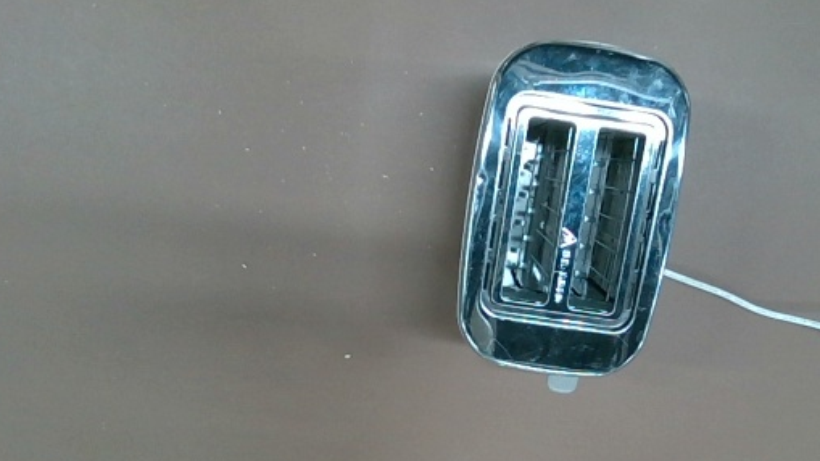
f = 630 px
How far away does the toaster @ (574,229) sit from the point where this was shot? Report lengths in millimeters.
Looks like 457 millimeters.
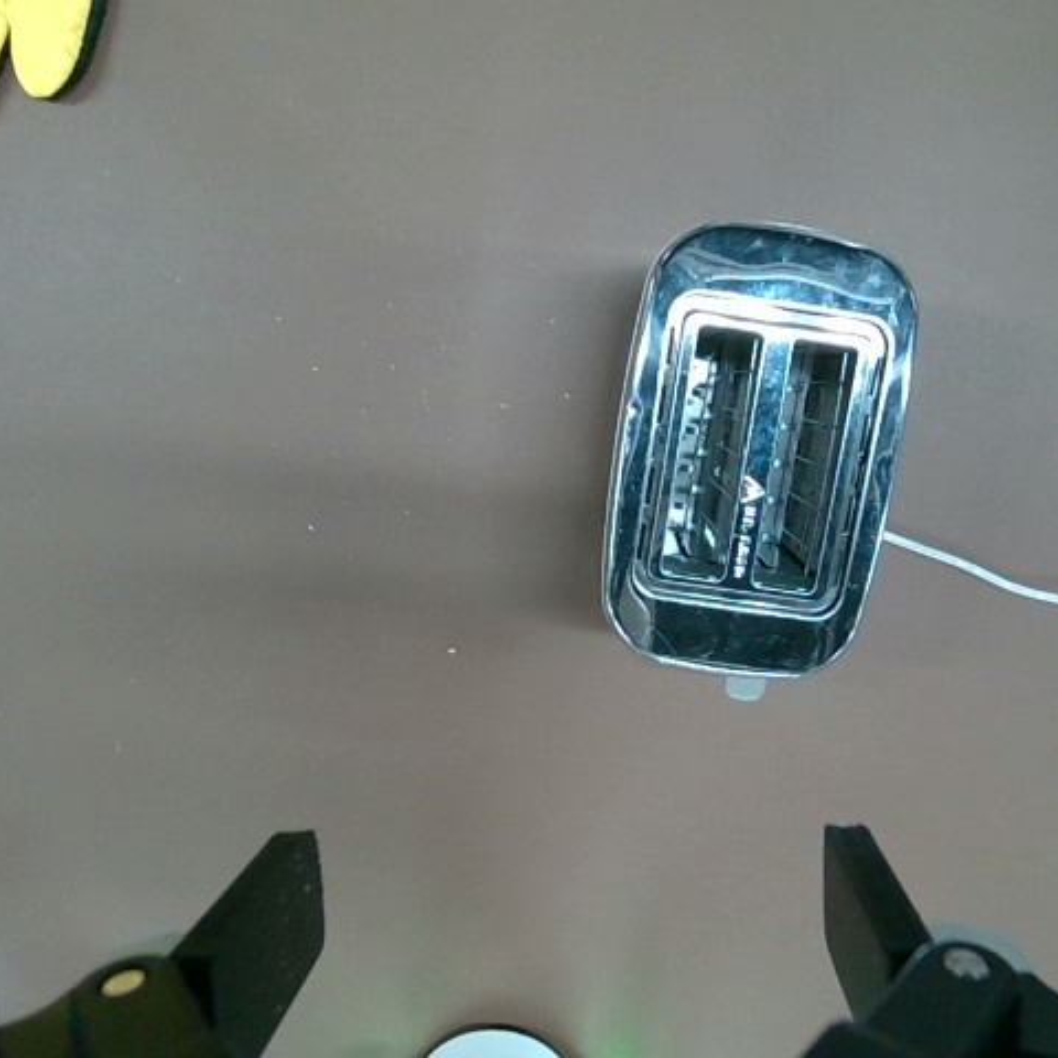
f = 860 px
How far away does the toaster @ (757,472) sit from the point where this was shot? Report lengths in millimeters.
Looks like 459 millimeters.
